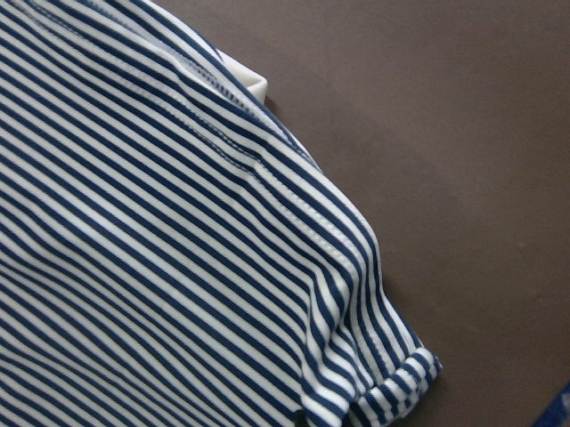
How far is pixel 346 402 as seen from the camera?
15.7 cm

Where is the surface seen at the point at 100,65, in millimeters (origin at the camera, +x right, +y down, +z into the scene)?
(-83, -65, 183)

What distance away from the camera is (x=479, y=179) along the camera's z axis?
0.600ft

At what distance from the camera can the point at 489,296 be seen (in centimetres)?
18.1

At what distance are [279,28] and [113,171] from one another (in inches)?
3.88

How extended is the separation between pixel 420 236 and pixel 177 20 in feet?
0.47

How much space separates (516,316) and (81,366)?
190 mm

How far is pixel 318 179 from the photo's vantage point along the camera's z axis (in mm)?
170

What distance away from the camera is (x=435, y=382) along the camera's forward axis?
17.9 centimetres

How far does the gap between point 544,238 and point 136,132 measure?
0.611 feet

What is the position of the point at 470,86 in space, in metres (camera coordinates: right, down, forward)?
(0.083, -0.056, 0.185)

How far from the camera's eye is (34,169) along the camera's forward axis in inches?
7.19

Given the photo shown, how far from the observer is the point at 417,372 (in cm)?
17.0

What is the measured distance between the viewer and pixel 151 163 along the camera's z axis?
0.18m

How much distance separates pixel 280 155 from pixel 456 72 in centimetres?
8.9

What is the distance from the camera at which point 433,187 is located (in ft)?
0.60

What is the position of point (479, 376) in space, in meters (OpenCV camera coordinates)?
(0.084, 0.072, 0.179)

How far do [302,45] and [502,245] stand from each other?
0.13 metres
